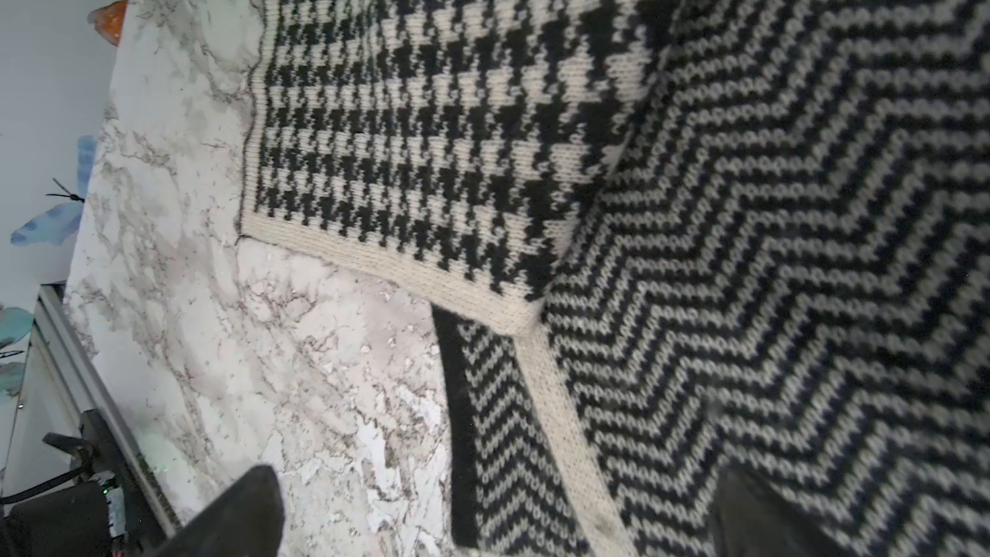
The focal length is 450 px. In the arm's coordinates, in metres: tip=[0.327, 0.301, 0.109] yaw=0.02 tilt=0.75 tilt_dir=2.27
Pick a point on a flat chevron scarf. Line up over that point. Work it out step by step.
Flat chevron scarf: at (848, 186)
Spot straight below the gripper: (604, 404)
Offset right in the picture ≈ 0.075 m
Offset up in the picture ≈ 0.069 m
Picture right, in the arm's axes = (cos(yaw), sin(yaw)) = (cos(0.02), sin(0.02)) = (1.000, 0.020)
Picture up, in the arm's axes = (-sin(yaw), cos(yaw)) = (-0.020, 1.000)
Move = offset right · picture right + offset up · picture up = 0.075 · (1.000, 0.020) + 0.069 · (-0.020, 1.000) = (0.074, 0.071) m
Target = tip + move = (0.327, 0.301) + (0.074, 0.071) = (0.401, 0.372) m
Length of the move = √(0.074² + 0.071²) = 0.103 m
Already lined up (within 0.02 m)? 0.103 ≥ 0.02, so no
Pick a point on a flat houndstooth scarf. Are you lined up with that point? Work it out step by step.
Flat houndstooth scarf: at (430, 104)
Spot straight below the gripper: (604, 404)
Offset right in the picture ≈ -0.074 m
Offset up in the picture ≈ 0.118 m
Picture right, in the arm's axes = (cos(yaw), sin(yaw)) = (cos(0.02), sin(0.02)) = (1.000, 0.020)
Picture up, in the arm's axes = (-sin(yaw), cos(yaw)) = (-0.020, 1.000)
Move = offset right · picture right + offset up · picture up = -0.074 · (1.000, 0.020) + 0.118 · (-0.020, 1.000) = (-0.076, 0.117) m
Target = tip + move = (0.327, 0.301) + (-0.076, 0.117) = (0.251, 0.418) m
Length of the move = √((-0.076)² + 0.117²) = 0.140 m
Lined up (within 0.02 m)? 0.140 ≥ 0.02, so no
